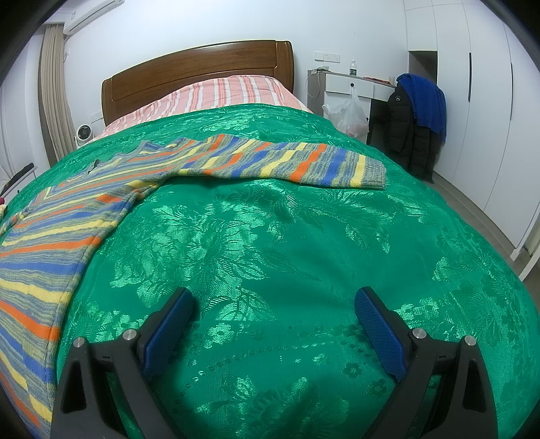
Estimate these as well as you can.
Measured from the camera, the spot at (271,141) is 29 centimetres away.
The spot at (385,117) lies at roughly 131 centimetres from the camera.
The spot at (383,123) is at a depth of 134 centimetres.
